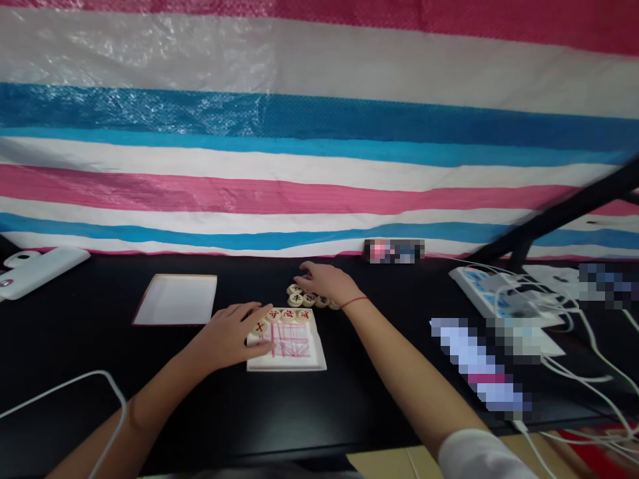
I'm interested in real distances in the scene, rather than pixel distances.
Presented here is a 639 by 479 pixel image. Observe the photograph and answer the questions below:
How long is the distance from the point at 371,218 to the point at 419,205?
0.09m

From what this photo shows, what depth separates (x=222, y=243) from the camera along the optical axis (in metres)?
0.38

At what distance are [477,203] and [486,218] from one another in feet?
0.30

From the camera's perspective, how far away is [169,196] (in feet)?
0.92

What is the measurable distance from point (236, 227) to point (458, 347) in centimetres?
50.0

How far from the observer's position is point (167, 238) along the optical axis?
340 mm

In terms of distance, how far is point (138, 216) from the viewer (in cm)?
27.8

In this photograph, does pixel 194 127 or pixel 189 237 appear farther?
pixel 189 237

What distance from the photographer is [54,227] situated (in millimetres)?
273

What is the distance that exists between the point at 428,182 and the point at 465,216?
231 mm

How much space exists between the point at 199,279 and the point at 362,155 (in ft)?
1.28

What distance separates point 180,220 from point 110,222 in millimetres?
120

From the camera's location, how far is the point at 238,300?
57.8cm

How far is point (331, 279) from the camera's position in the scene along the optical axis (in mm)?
372

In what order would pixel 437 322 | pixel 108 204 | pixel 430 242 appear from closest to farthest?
pixel 108 204
pixel 437 322
pixel 430 242

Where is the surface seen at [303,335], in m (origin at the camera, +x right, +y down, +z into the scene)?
(-0.029, 0.220, 0.371)

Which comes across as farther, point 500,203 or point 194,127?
point 500,203

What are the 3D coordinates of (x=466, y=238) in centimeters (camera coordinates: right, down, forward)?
(35.3, -0.2, 64.8)

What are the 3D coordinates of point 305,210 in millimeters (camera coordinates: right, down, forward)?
(-26, -68, 375)

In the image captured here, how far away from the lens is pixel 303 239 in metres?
0.45

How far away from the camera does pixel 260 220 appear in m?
0.36

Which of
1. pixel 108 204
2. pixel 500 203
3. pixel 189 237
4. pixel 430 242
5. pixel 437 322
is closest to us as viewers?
pixel 108 204
